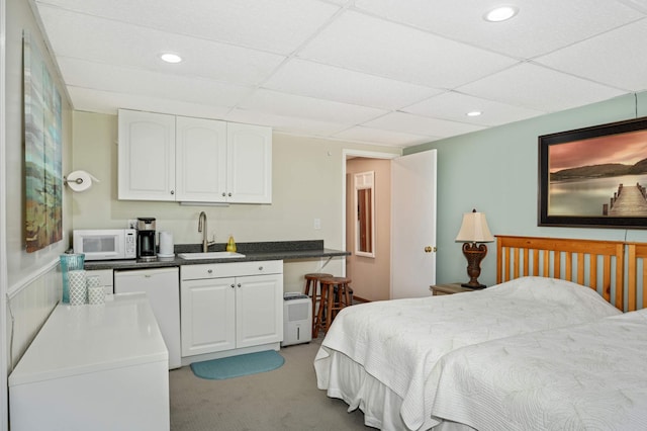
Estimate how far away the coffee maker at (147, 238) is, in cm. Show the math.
Edges: (146, 217), (147, 259)
Physical span ~ 36.8 cm
Apparent span = sqrt((147 - 146)**2 + (259 - 217)**2) = 42 px
Focal length ~ 400 px
Distance from the camera = focal length * physical span / apparent span = 400 * 36.8 / 42 = 350.5 cm
